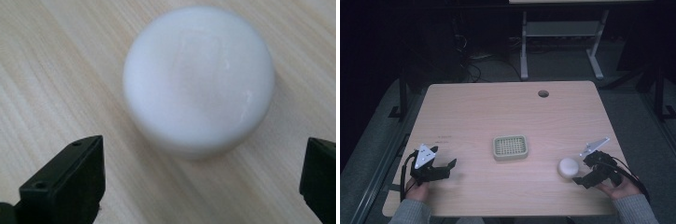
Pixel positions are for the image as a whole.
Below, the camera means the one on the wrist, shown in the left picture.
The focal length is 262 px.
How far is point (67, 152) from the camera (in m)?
0.08
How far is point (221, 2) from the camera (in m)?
0.15
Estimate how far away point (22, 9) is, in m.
0.15
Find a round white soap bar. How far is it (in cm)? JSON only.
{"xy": [199, 91], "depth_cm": 10.2}
